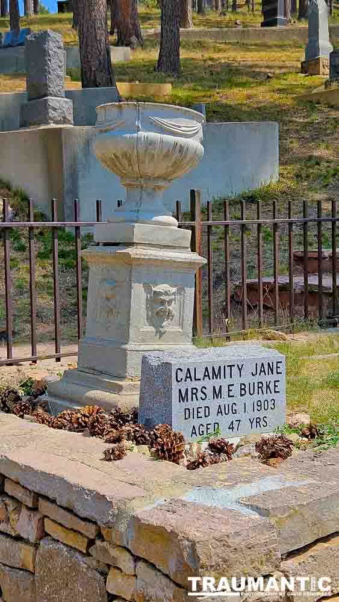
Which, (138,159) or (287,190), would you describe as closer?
(138,159)

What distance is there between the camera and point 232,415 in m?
3.85

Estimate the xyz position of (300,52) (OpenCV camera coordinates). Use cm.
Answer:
(481, -912, 2584)

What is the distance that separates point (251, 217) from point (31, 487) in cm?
968

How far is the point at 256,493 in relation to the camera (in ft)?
8.71

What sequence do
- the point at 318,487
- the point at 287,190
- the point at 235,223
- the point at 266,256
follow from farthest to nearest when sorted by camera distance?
the point at 287,190 > the point at 266,256 > the point at 235,223 > the point at 318,487

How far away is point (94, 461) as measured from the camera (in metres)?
3.17

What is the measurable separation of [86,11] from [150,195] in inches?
463

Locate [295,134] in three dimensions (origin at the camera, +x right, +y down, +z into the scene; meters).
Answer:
(2.78, -3.67, 15.58)

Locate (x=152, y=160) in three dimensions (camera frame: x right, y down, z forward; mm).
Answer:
(-106, -885, 4445)

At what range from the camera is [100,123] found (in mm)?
4531

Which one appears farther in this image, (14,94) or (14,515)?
(14,94)

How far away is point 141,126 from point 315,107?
13.7 meters

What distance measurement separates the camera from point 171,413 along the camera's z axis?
3619mm

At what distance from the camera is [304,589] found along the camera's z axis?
252 centimetres

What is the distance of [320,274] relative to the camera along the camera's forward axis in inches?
315

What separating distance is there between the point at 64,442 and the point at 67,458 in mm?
299

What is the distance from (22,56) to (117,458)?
18.6m

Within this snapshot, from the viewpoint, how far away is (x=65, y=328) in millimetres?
9078

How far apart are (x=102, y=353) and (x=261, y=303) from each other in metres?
3.29

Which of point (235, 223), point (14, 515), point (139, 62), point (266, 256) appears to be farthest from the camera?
point (139, 62)

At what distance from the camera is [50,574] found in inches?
116

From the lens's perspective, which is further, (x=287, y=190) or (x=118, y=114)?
(x=287, y=190)
